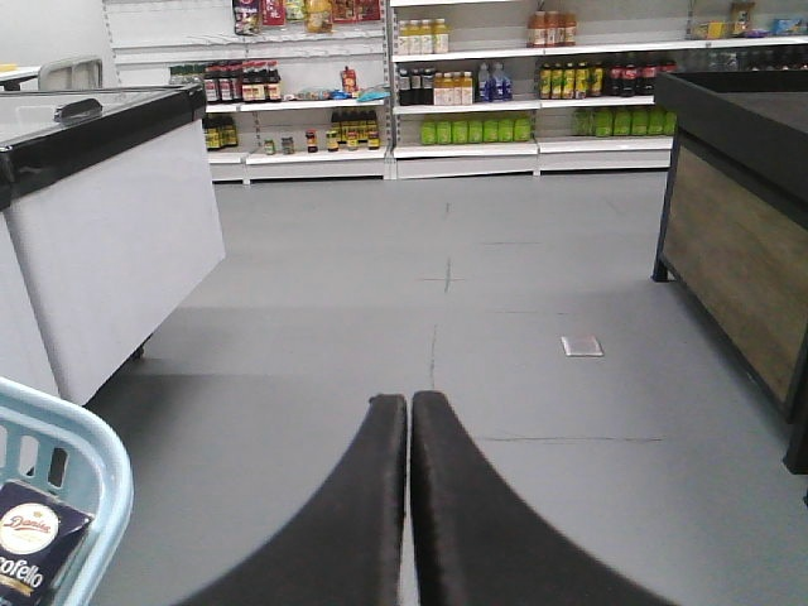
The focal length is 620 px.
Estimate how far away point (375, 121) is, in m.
4.130
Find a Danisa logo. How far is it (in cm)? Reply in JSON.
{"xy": [29, 527], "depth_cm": 27.8}
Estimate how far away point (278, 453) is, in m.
1.581
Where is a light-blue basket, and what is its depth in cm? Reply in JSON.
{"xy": [96, 472], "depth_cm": 31.4}
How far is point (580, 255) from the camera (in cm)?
268.6
